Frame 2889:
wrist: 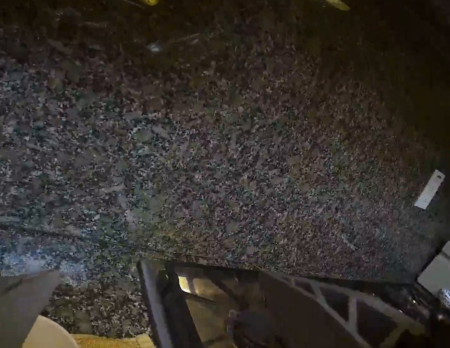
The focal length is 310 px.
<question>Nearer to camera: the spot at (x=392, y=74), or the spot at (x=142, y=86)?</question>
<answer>The spot at (x=142, y=86)</answer>
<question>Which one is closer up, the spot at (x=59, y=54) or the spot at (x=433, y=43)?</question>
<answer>The spot at (x=59, y=54)</answer>
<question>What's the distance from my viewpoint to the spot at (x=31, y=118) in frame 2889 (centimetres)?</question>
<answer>36.0 cm</answer>
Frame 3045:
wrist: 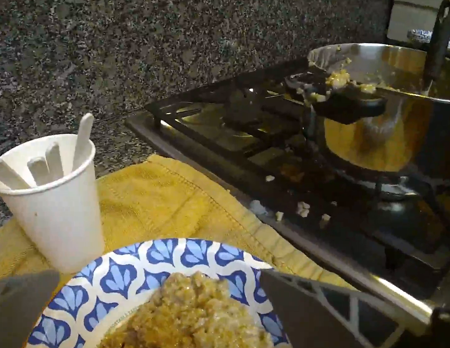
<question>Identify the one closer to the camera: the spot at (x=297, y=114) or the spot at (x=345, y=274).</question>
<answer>The spot at (x=345, y=274)</answer>
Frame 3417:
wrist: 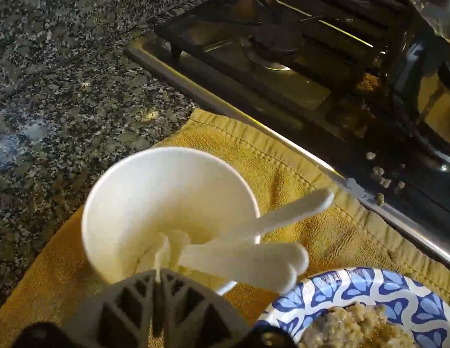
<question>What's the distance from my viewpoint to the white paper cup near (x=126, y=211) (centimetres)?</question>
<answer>16.8 cm</answer>
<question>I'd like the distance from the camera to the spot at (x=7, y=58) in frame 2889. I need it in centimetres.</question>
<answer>31.9 cm</answer>
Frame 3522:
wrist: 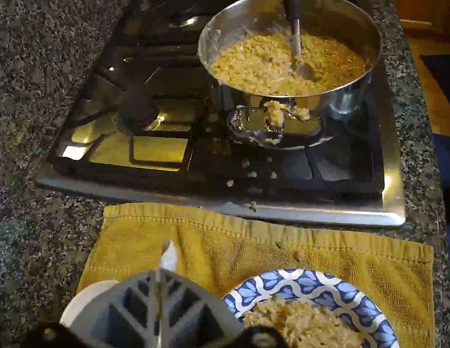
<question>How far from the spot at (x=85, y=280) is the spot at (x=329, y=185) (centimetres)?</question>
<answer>31.9 cm</answer>
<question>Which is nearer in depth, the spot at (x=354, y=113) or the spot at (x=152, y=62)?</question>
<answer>The spot at (x=354, y=113)</answer>
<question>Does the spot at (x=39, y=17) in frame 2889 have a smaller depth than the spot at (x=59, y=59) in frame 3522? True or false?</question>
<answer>True</answer>
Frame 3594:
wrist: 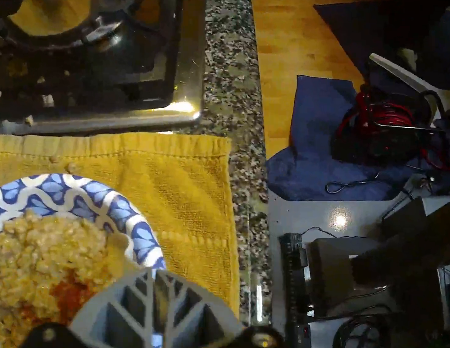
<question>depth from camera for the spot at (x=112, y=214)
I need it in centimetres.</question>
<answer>20.3 cm</answer>
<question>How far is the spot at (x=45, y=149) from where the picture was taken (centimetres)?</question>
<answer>26.4 cm</answer>
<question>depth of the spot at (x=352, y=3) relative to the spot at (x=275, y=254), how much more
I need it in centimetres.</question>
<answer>70.8 cm</answer>
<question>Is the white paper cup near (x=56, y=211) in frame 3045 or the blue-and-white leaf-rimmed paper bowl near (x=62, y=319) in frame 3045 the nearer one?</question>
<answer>The blue-and-white leaf-rimmed paper bowl</answer>
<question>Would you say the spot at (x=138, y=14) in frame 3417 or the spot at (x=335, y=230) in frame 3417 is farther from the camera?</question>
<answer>The spot at (x=138, y=14) in frame 3417</answer>
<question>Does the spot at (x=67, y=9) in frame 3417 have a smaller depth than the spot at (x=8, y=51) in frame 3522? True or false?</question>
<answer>True</answer>
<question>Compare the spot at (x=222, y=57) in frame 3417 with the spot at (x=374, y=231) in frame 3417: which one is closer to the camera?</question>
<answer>The spot at (x=374, y=231) in frame 3417</answer>
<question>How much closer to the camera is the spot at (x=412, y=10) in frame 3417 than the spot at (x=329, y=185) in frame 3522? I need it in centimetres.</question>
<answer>8.8 cm</answer>
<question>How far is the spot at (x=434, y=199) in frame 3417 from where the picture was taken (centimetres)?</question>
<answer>29.3 cm</answer>
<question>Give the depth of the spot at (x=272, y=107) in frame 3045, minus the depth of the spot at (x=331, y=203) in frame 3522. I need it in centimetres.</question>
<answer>13.1 cm</answer>
